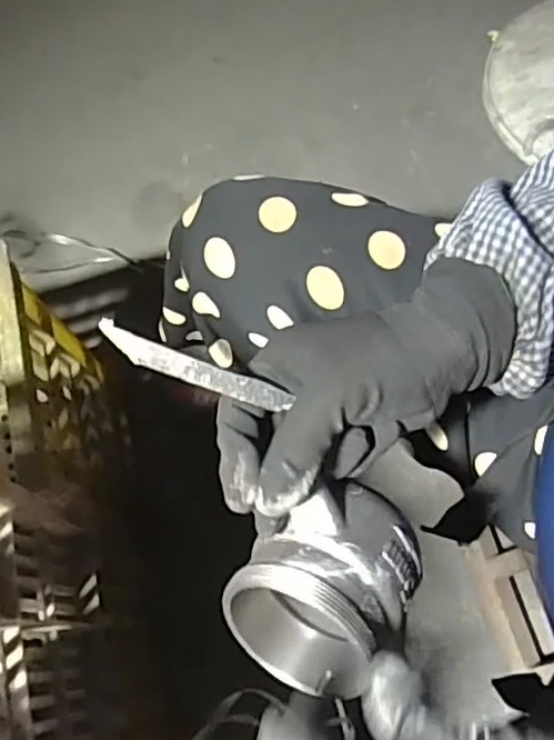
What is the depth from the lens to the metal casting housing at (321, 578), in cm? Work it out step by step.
Edges: (386, 499), (269, 675)
Physical span parallel to the image plane ≈ 10.6 cm
Apparent span = √((386 - 269)² + (675 - 499)²) = 211 px
Focal length ≈ 690 px
Distance from the camera = focal length · physical span / apparent span = 690 · 10.6 / 211 = 34.7 cm
